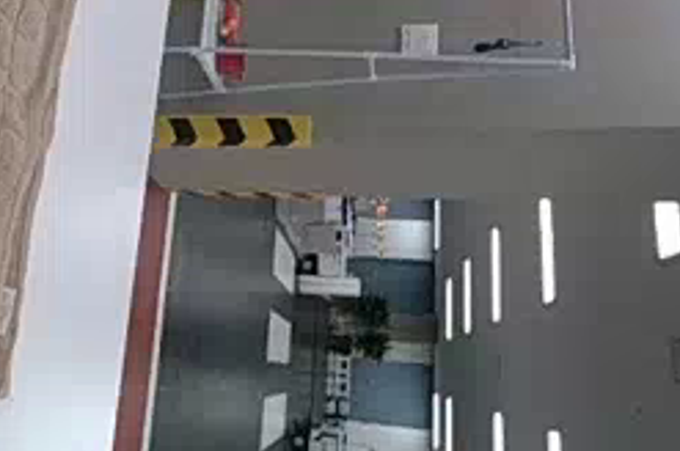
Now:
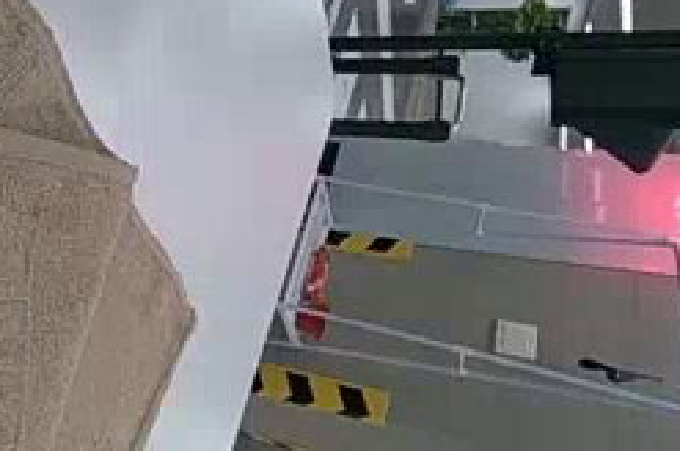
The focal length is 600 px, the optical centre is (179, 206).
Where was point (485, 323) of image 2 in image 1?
[391, 31]
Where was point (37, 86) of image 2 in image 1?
out of view
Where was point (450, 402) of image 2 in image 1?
[366, 109]
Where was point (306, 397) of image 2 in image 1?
[238, 137]
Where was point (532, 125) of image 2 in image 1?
out of view
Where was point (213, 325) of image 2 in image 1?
out of view
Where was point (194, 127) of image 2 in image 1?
out of view
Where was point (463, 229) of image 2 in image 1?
out of view
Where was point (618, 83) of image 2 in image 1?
out of view
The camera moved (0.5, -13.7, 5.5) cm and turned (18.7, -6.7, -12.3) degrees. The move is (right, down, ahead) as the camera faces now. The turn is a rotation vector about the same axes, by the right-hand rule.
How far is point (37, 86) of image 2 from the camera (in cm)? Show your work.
Match in image 1: out of view, so can't triangulate
Estimated depth ≈ 23.9 cm
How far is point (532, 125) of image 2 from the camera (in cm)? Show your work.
Match in image 1: out of view, so can't triangulate
Estimated depth ≈ 779.2 cm
